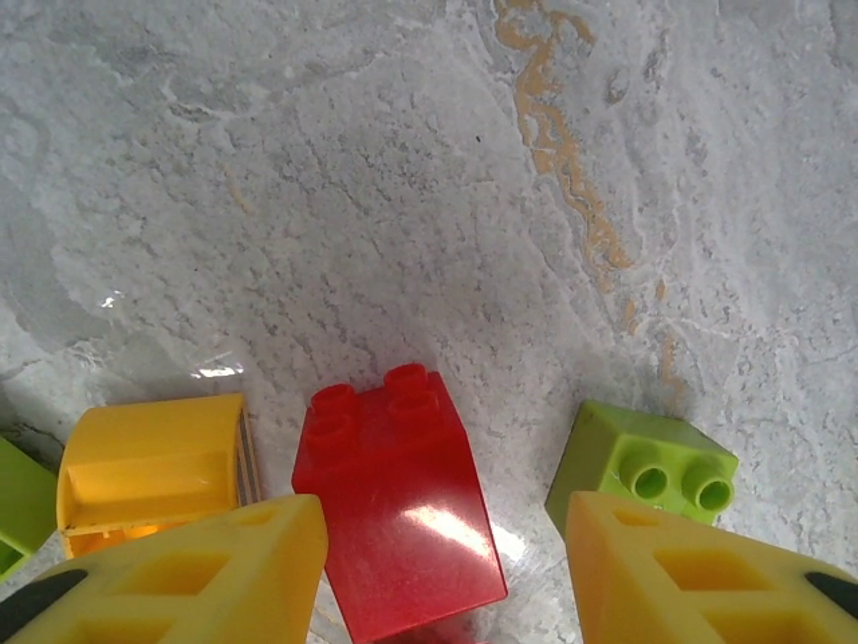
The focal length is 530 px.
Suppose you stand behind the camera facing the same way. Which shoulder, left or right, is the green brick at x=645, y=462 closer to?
right
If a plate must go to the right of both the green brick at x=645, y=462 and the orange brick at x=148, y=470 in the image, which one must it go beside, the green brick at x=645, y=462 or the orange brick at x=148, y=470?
the green brick
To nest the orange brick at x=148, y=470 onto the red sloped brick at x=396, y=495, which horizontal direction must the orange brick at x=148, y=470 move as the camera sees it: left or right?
right
